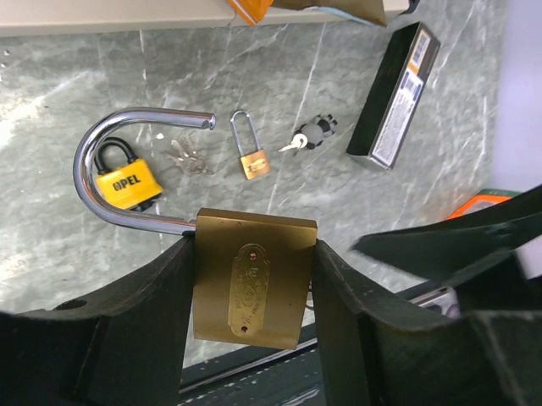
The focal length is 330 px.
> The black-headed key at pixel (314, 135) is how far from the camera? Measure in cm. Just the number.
38.0
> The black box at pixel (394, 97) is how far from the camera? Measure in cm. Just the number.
40.6
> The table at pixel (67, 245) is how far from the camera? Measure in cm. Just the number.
29.4
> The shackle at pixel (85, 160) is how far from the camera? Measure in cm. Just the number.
14.4
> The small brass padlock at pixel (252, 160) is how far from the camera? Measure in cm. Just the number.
35.9
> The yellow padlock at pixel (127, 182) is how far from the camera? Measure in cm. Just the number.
28.5
